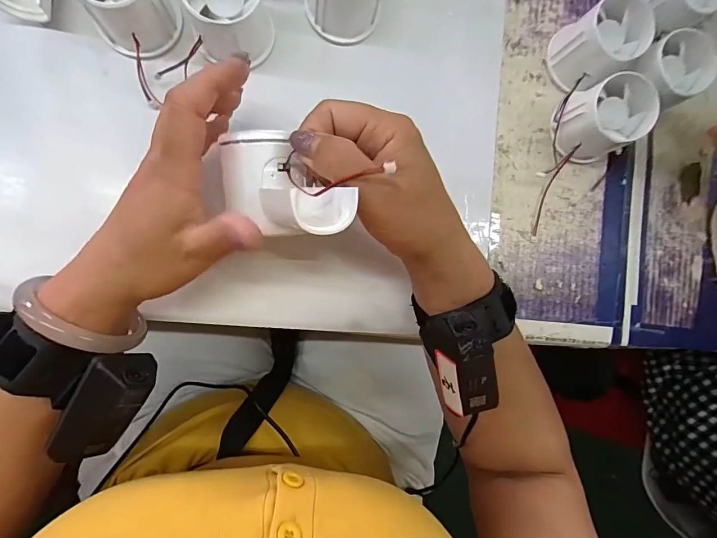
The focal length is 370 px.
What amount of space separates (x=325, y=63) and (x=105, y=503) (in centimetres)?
32.3

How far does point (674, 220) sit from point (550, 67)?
6.96 inches

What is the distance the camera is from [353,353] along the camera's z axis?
1.409 feet

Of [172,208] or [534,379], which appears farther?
[534,379]

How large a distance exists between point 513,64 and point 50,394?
0.40 metres

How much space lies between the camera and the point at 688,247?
334mm

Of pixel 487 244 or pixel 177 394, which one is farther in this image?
pixel 177 394

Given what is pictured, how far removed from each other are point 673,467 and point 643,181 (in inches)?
21.13

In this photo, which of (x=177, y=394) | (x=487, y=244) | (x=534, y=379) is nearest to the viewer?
(x=534, y=379)

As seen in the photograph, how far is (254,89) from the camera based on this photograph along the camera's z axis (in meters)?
0.28

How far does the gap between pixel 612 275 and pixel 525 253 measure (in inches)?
3.33

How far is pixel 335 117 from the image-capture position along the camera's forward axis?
0.20 meters

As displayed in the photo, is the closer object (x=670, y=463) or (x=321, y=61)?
(x=321, y=61)

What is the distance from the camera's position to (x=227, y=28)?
0.787ft

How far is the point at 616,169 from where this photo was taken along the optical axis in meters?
0.32

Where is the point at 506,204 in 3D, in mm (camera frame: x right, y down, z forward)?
(125, -54, 311)

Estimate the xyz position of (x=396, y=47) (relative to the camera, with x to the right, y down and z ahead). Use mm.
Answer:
(31, -182, 302)

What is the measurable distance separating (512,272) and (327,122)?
0.20m

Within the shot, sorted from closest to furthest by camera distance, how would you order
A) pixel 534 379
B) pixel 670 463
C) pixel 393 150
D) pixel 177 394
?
pixel 393 150 < pixel 534 379 < pixel 177 394 < pixel 670 463

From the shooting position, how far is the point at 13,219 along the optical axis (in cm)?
26.1

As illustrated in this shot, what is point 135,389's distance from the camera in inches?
7.98

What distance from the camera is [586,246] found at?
0.32 m

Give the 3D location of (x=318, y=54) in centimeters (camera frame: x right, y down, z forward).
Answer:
(-3.1, -17.1, 29.3)
